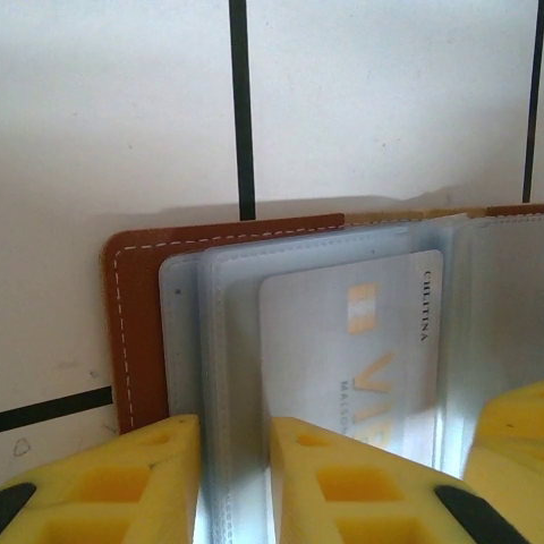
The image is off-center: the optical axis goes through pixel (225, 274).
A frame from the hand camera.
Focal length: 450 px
How is the pale credit card positioned relative to the camera? Give its x, y, z in centimetres, where the axes are x right, y down, z forward.
(2.8, 1.3, 10.0)
